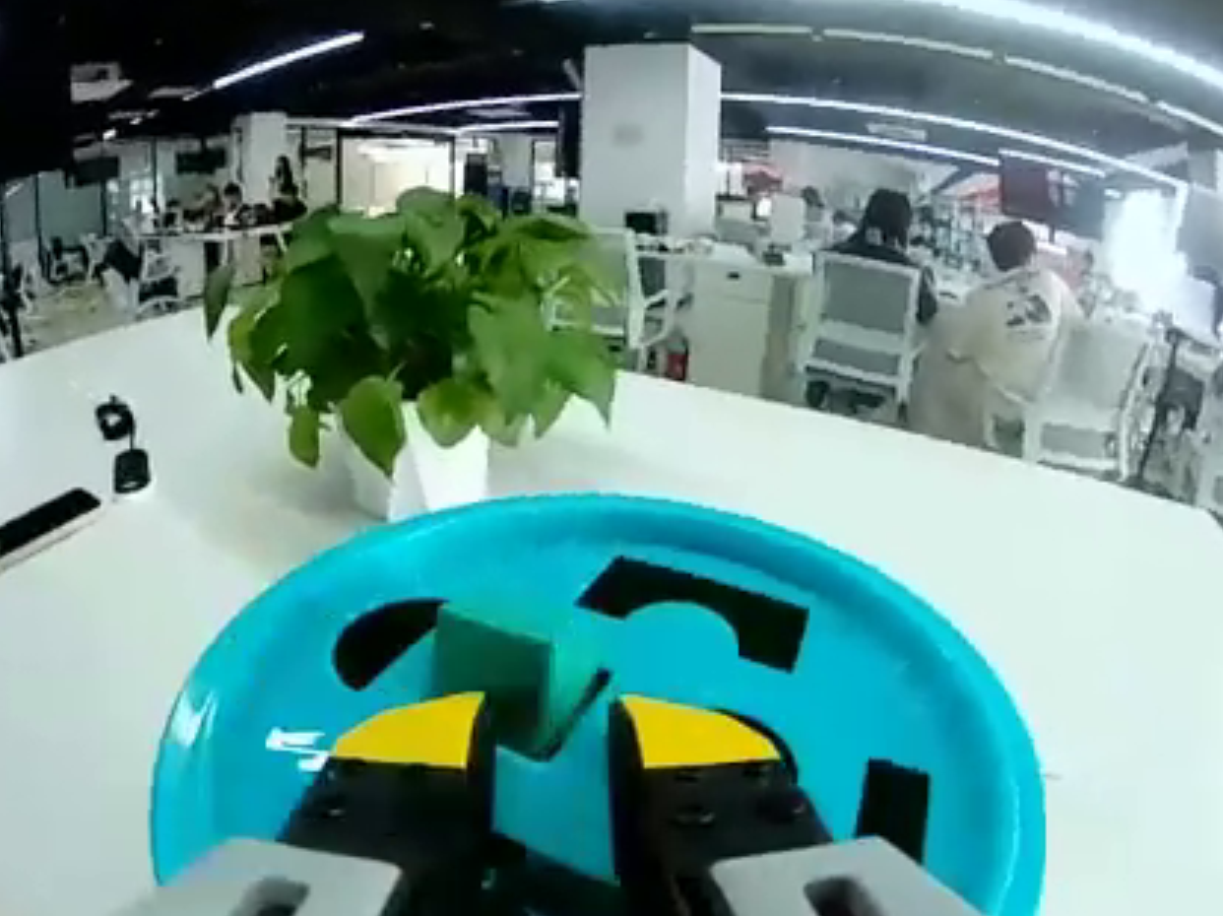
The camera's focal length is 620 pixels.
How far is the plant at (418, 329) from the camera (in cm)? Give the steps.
Actual span ≈ 17.7 cm
Endpoints: (392, 213), (444, 443)
Span in pixels = √((444 - 392)² + (443 - 213)²) = 236 px
Distance from the camera = focal length · actual span / span in pixels = 620 · 17.7 / 236 = 46.5 cm
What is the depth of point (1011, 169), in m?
2.18
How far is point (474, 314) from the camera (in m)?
0.43
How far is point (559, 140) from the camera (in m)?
4.74
